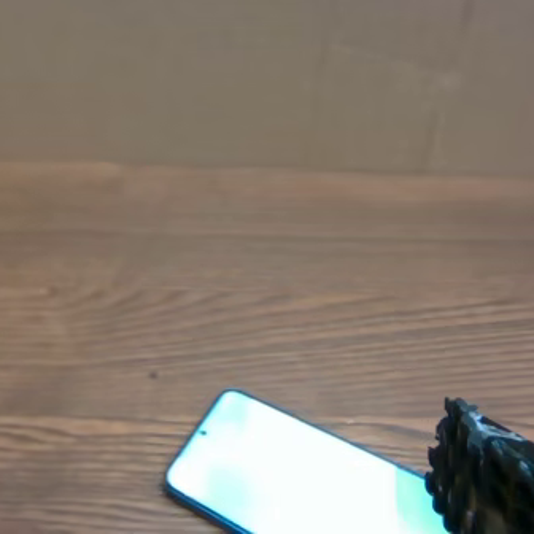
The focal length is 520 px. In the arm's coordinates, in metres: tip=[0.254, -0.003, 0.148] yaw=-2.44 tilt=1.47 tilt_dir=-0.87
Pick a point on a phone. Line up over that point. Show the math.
Phone: pixel (266, 472)
Spot straight below the gripper: below the picture
Gap right in the picture ≈ 0.046 m
Gap up in the picture ≈ 0.100 m
Picture right, in the arm's axes = (cos(yaw), sin(yaw)) = (cos(-2.44), sin(-2.44)) = (-0.764, -0.645)
Picture up, in the arm's axes = (-sin(yaw), cos(yaw)) = (0.645, -0.764)
Move = gap right × picture right + gap up × picture up = 0.046 × (-0.764, -0.645) + 0.100 × (0.645, -0.764) = (0.029, -0.106) m
New position = tip + move = (0.254, -0.003) + (0.029, -0.106) = (0.283, -0.109) m
Length of the move = √(0.029² + (-0.106)²) = 0.110 m
Lined up already (within 0.02 m)? 0.110 ≥ 0.02, so no
